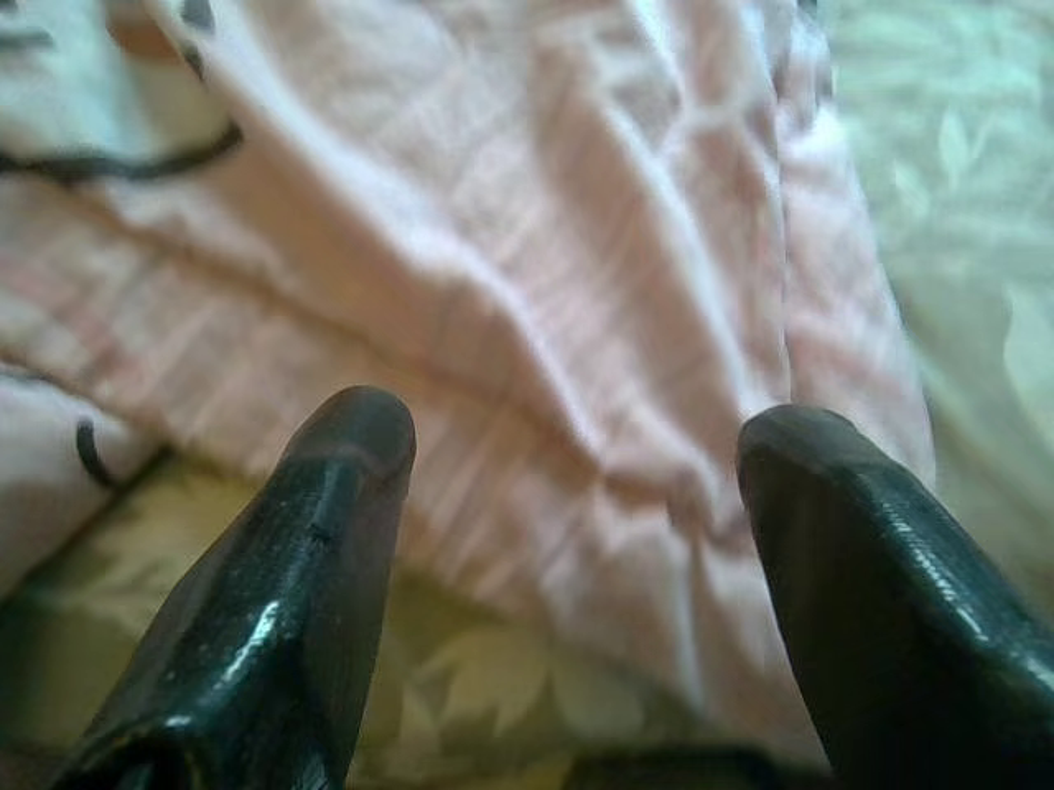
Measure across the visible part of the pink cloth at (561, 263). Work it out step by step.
True size ~ 25.5 cm
Endpoints: (205, 76), (931, 457)
Apparent size = sqrt((931 - 205)**2 + (457 - 76)**2) = 820 px
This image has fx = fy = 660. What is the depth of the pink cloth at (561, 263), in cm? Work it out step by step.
Distance = focal length * true size / apparent size = 660 * 25.5 / 820 = 20.5 cm
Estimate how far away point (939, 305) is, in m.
0.23
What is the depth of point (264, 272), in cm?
20.4
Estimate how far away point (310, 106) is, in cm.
22.0
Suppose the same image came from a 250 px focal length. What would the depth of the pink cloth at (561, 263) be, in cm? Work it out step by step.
Distance = focal length * true size / apparent size = 250 * 25.5 / 820 = 7.8 cm
